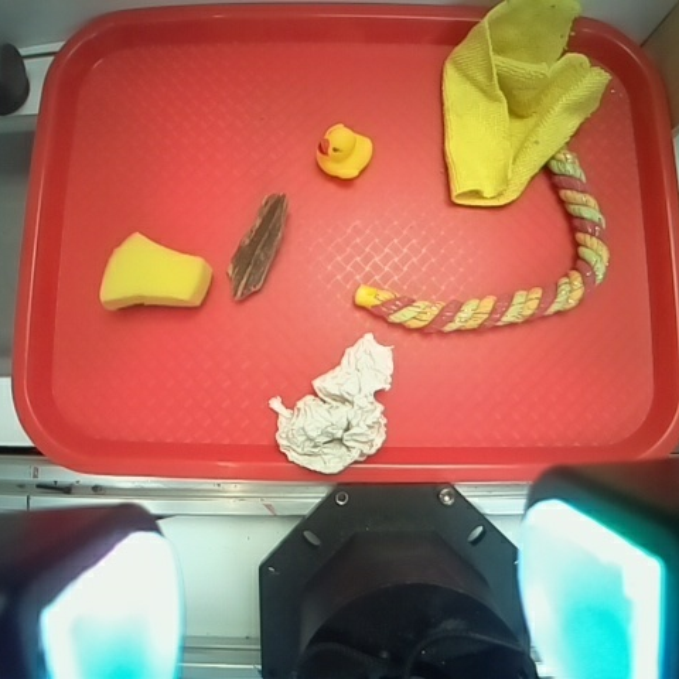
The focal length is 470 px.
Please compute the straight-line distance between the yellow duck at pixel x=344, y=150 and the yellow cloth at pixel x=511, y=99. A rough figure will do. 11 centimetres
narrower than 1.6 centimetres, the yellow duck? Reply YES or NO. NO
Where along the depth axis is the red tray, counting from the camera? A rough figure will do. 29 centimetres
